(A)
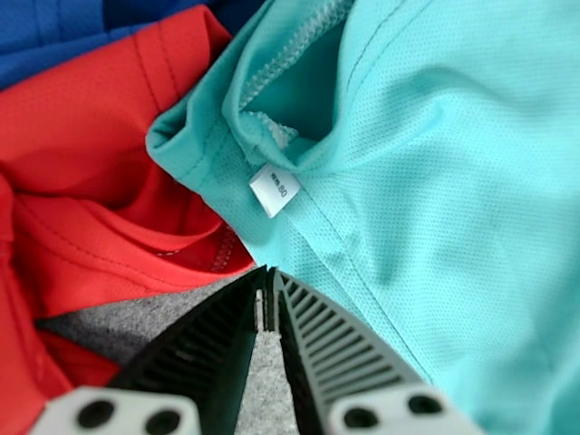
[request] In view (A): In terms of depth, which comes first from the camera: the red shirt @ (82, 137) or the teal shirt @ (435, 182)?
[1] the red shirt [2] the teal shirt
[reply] [1] the red shirt
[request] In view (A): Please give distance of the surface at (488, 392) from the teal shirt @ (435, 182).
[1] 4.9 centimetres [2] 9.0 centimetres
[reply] [2] 9.0 centimetres
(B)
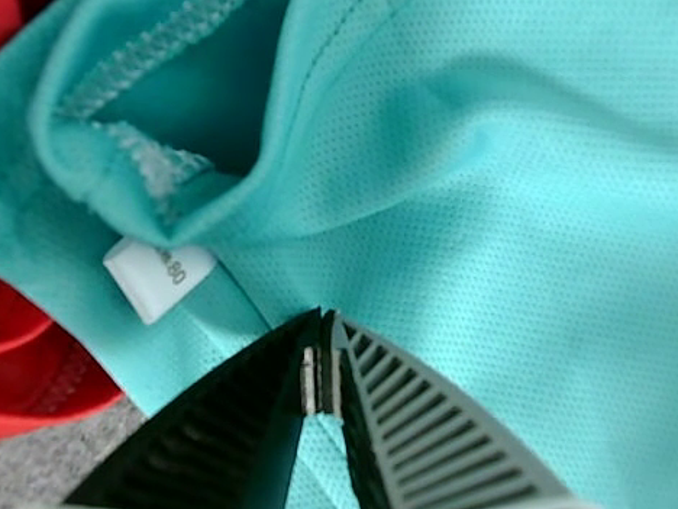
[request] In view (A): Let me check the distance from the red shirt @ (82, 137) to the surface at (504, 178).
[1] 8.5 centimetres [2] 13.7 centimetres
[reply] [2] 13.7 centimetres
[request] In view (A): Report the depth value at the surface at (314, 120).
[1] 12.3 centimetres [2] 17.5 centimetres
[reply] [1] 12.3 centimetres
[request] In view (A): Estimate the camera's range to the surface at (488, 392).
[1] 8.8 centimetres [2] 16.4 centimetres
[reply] [2] 16.4 centimetres
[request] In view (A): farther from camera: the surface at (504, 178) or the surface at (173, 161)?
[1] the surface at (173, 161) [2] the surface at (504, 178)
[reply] [2] the surface at (504, 178)
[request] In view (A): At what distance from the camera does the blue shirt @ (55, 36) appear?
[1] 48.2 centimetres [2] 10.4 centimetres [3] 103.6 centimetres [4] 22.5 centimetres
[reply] [2] 10.4 centimetres
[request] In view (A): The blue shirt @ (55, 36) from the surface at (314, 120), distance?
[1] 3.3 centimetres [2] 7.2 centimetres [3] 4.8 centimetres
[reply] [2] 7.2 centimetres
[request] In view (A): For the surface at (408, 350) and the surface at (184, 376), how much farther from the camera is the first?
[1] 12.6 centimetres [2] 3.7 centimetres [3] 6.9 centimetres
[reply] [3] 6.9 centimetres
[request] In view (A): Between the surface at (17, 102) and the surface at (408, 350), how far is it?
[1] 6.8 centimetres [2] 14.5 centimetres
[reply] [2] 14.5 centimetres
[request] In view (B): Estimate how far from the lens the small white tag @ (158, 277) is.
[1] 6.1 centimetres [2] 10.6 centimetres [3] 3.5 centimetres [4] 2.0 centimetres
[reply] [2] 10.6 centimetres
